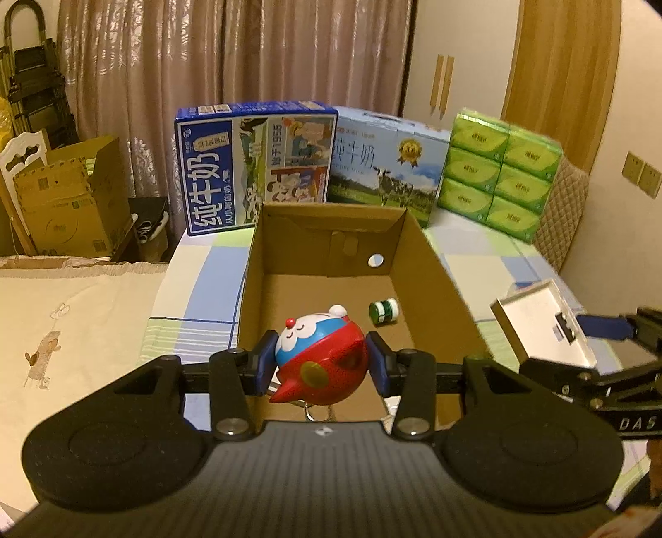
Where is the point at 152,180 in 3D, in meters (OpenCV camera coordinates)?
(-0.953, -0.459, 1.500)

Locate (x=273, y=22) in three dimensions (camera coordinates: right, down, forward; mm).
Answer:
(-228, -1102, 1093)

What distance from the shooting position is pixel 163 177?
150.7cm

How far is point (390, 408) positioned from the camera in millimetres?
309

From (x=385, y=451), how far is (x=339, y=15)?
5.174 feet

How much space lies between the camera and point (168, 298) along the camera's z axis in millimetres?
424

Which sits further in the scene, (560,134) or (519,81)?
(560,134)

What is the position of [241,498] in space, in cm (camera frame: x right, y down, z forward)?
(-1.4, 4.0, 4.0)

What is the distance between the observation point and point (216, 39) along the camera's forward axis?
3.549ft

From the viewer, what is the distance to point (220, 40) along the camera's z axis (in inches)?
43.13

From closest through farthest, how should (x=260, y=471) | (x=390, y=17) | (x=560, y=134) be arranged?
(x=260, y=471)
(x=560, y=134)
(x=390, y=17)

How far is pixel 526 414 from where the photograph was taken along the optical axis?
2.19 inches

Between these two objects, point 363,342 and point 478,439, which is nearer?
point 478,439

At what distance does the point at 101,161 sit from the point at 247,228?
27.85 inches

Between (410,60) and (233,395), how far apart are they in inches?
62.68

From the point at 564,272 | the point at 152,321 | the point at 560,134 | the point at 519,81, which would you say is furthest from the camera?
the point at 564,272

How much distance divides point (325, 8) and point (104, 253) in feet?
4.63

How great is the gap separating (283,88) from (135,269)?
108.5cm

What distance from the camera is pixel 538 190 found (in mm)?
566

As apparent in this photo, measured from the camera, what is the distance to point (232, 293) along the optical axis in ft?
1.47

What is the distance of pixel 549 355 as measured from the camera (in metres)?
0.17

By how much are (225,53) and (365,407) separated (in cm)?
145.3

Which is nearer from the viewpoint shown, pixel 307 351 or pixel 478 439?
pixel 478 439
